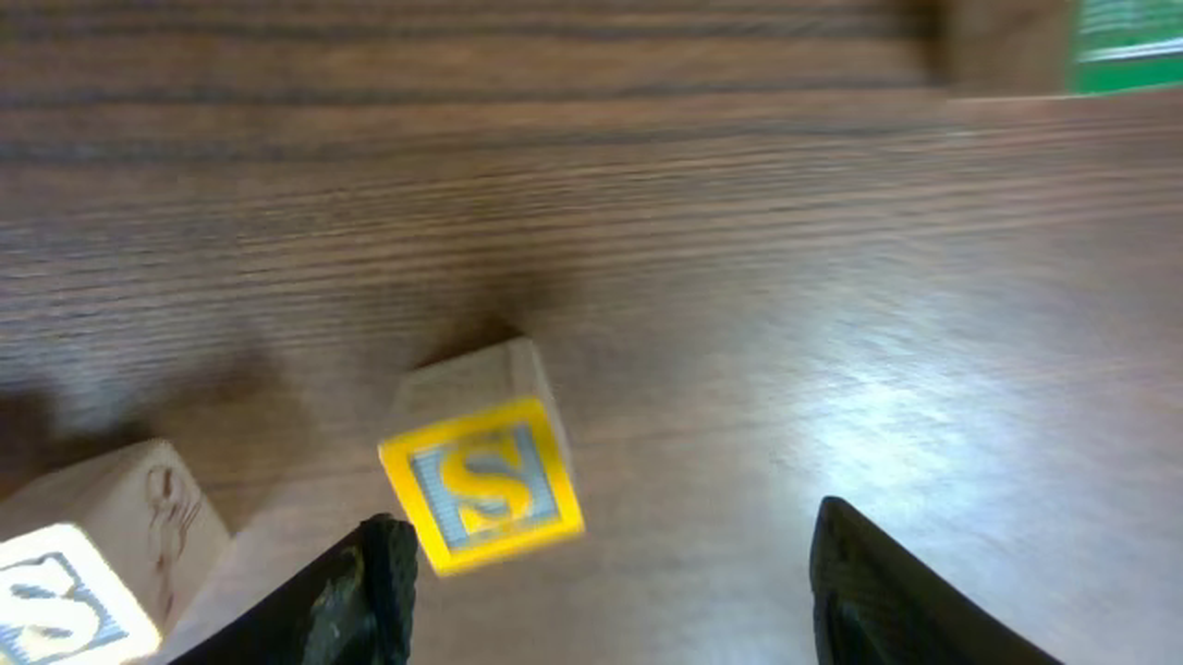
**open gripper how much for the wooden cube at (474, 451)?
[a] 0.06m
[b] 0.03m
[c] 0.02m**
[b] 0.03m

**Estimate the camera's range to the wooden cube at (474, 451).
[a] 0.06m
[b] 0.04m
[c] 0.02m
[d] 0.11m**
[d] 0.11m

